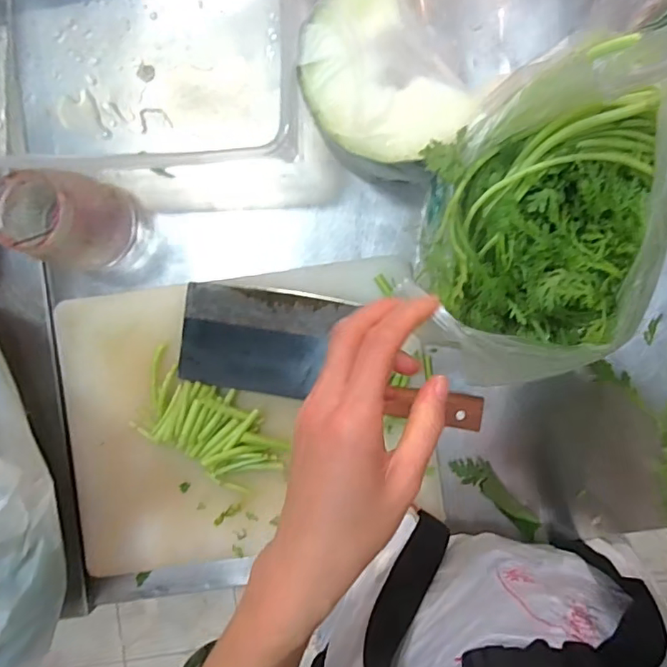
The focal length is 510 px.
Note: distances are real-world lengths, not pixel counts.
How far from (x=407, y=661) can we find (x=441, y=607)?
4.1cm

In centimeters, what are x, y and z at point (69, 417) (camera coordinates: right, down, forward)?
(-25.7, 8.0, 56.1)

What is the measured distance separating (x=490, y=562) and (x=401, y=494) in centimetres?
21.9

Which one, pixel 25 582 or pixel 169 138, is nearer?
pixel 25 582

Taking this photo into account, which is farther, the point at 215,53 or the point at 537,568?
the point at 215,53

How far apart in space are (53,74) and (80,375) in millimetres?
302

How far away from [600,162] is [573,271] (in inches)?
3.24

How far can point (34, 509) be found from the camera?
478mm

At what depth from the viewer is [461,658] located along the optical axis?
1.097ft

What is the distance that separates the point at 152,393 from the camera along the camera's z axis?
0.533 meters

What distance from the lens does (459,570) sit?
16.27 inches

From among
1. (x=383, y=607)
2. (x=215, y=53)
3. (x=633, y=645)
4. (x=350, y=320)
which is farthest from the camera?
(x=215, y=53)

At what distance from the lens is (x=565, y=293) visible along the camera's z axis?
1.135ft

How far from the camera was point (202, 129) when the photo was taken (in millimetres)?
520

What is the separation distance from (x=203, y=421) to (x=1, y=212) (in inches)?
9.70

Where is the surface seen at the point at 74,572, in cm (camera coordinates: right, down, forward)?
(-25.2, 23.5, 57.7)

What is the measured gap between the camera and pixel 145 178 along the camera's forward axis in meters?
0.533

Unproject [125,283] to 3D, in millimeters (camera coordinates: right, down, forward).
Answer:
(-201, -54, 541)

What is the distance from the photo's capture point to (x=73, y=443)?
1.825 feet

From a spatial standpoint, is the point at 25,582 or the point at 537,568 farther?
the point at 25,582

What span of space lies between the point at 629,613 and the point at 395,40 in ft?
1.515

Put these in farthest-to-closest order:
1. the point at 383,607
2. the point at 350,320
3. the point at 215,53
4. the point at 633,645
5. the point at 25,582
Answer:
the point at 215,53 > the point at 25,582 > the point at 383,607 > the point at 633,645 > the point at 350,320

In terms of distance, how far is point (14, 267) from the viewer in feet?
1.871
